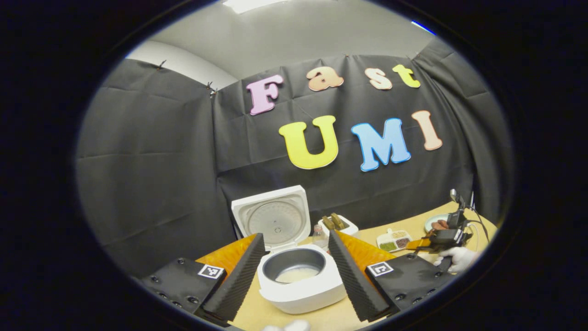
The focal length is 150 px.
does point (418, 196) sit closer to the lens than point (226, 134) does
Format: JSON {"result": true}
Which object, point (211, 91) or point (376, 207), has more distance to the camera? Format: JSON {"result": "point (211, 91)"}
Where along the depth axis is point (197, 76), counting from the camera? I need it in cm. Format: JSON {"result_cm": 138.8}
